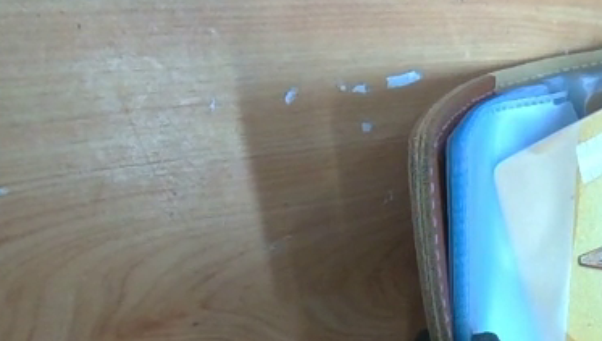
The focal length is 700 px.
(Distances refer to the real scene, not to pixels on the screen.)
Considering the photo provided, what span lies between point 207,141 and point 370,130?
34 mm

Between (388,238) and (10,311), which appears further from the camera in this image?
(388,238)

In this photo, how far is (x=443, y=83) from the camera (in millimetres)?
154

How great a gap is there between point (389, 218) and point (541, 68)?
5.5 centimetres

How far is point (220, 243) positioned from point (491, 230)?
56 mm

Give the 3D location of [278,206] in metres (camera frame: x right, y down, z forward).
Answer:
(-0.004, 0.007, 0.139)

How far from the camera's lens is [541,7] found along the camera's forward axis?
16.6 centimetres

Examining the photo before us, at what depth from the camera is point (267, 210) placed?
13.9cm

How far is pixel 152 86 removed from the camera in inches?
4.97

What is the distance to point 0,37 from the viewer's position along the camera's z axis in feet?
0.38

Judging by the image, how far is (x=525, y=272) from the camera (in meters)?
0.15

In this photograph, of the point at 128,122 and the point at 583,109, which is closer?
the point at 128,122

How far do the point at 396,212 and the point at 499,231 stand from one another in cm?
2.3

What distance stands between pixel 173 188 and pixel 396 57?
5.3 cm

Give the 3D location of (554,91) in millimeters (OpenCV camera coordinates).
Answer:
(57, -19, 155)

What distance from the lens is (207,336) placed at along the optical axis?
136 mm

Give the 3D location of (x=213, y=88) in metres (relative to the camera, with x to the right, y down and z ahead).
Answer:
(-0.014, -0.014, 0.131)

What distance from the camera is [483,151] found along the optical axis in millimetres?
142

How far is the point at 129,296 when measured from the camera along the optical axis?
0.421 feet

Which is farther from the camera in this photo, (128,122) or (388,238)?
(388,238)
